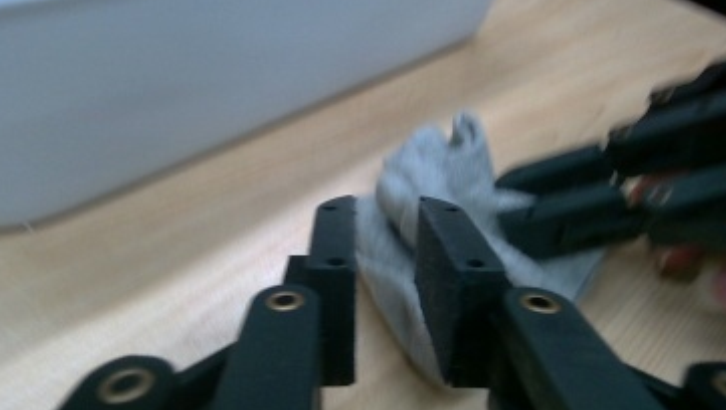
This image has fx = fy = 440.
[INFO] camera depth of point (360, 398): 12.8 cm
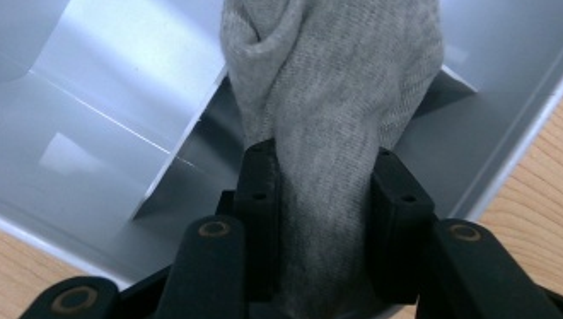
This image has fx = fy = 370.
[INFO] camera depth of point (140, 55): 13.8 cm
